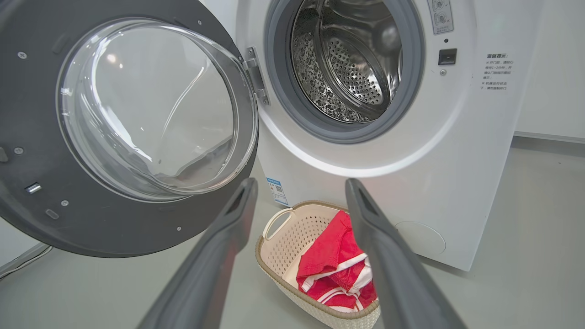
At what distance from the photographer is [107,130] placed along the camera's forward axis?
30.0 centimetres

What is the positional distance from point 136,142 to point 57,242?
16.1 centimetres

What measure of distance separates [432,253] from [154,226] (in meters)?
0.58

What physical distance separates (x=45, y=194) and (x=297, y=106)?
44.8 centimetres

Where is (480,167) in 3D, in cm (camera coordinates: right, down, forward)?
(30.6, -2.3, 35.1)

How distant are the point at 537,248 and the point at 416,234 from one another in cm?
31.3

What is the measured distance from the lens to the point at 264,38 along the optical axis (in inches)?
18.12

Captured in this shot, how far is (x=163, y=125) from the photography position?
13.59 inches

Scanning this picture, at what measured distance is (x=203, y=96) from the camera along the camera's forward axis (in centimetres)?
37.9

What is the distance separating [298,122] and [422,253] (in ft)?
1.42

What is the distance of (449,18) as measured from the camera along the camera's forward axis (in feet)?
0.95

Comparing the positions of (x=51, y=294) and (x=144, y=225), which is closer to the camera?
(x=144, y=225)

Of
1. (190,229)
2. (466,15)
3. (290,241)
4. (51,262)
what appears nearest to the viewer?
(466,15)

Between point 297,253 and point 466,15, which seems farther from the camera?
point 297,253

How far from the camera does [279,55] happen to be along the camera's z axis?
1.572 feet

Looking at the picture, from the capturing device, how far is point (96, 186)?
0.30 m

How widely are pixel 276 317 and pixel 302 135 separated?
44.8 cm

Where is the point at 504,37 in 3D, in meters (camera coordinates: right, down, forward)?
(0.261, -0.176, 0.255)

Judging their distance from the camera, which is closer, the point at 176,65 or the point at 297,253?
the point at 176,65

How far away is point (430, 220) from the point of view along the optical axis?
18.26 inches

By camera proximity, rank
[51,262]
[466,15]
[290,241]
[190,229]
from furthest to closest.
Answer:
[51,262]
[290,241]
[190,229]
[466,15]

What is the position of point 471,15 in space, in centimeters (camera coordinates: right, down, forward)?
(23.1, -21.1, 26.9)

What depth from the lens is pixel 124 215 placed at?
0.33m
